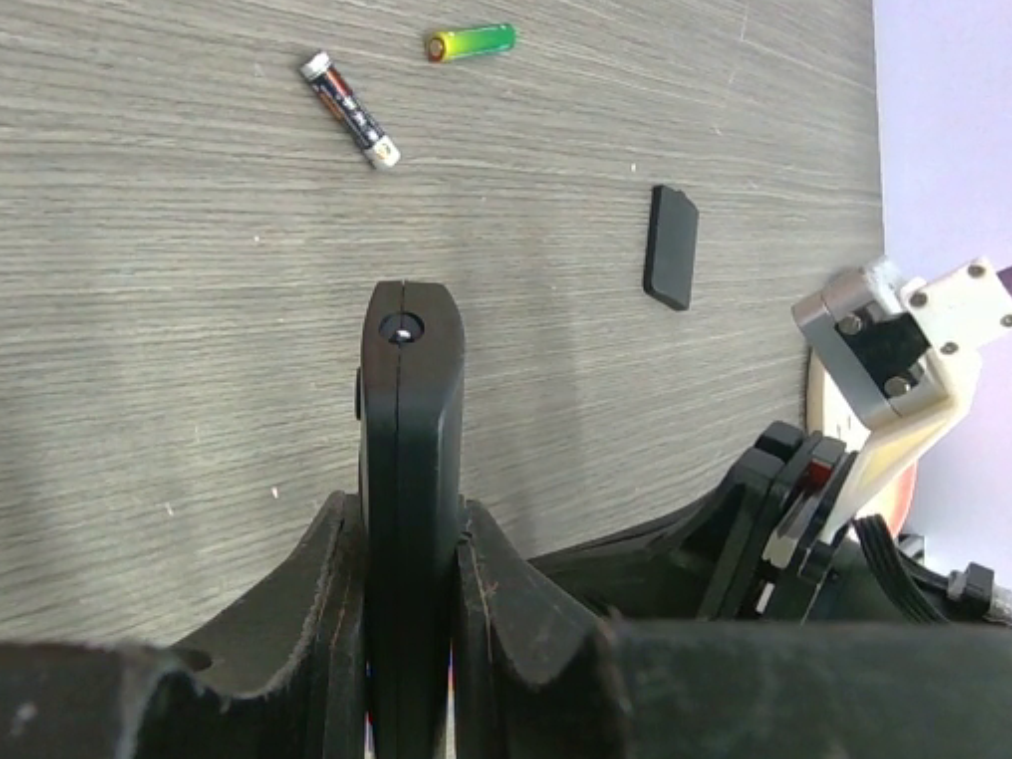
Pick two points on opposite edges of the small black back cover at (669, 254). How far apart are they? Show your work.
Physical size ≈ 6.1 cm
Endpoints: (665, 304), (676, 189)
Size in pixels = √((676 − 665)² + (304 − 189)²) = 116 px
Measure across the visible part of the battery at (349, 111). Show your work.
Physical size ≈ 4.2 cm
Endpoints: (311, 59), (390, 167)
Size in pixels = √((390 − 311)² + (167 − 59)²) = 134 px
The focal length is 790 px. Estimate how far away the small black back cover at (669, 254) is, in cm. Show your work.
Distance = focal length × physical size / size in pixels = 790 × 6.1 / 116 = 41.5 cm
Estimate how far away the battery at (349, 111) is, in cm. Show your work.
Distance = focal length × physical size / size in pixels = 790 × 4.2 / 134 = 24.8 cm
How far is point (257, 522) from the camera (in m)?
0.24
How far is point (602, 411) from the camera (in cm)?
36.2
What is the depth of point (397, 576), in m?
0.10
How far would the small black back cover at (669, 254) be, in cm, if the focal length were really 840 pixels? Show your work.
Distance = focal length × physical size / size in pixels = 840 × 6.1 / 116 = 44.2 cm
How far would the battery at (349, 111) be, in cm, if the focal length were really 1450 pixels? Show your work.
Distance = focal length × physical size / size in pixels = 1450 × 4.2 / 134 = 45.4 cm
